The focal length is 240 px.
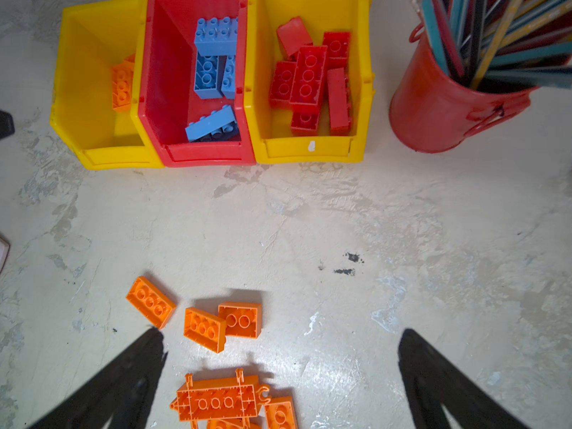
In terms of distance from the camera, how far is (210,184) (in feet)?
1.058

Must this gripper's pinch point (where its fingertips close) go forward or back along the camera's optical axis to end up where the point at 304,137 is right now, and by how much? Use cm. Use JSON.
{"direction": "forward", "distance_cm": 16.2}

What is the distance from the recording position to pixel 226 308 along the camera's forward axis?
0.287 meters

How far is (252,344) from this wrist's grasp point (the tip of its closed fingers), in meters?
0.228

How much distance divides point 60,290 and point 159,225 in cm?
18.5

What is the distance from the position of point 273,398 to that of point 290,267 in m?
0.140

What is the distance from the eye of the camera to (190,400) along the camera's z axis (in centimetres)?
28.0

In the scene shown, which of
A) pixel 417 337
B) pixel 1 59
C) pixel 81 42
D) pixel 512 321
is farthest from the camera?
pixel 1 59

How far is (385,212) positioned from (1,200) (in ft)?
1.938

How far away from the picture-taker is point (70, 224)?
1.171 feet

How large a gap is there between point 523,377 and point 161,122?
0.462 meters

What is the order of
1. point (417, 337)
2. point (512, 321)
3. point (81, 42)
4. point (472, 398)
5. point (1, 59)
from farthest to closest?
point (1, 59), point (81, 42), point (512, 321), point (417, 337), point (472, 398)

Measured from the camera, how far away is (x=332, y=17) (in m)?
0.283

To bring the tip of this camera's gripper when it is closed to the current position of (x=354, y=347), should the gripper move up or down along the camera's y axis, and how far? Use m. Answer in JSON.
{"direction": "down", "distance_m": 0.091}

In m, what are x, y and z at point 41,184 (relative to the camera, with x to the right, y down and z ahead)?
(-0.388, -0.044, 0.373)

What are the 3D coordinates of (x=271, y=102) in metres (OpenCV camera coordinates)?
(-0.017, -0.126, 0.288)

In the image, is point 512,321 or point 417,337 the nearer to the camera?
point 417,337

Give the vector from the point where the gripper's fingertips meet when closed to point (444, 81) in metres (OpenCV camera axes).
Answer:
(0.119, -0.141, 0.084)

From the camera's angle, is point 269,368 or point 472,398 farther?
point 269,368

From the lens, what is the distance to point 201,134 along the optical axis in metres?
0.291

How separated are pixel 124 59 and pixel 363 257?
1.411ft

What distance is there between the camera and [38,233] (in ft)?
1.200

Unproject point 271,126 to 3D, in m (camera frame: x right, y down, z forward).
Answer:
(-0.018, -0.105, 0.306)

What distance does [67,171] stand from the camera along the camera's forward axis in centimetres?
36.6

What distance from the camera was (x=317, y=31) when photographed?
0.299 metres

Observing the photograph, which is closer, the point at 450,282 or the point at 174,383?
the point at 450,282

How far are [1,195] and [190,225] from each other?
34.7 cm
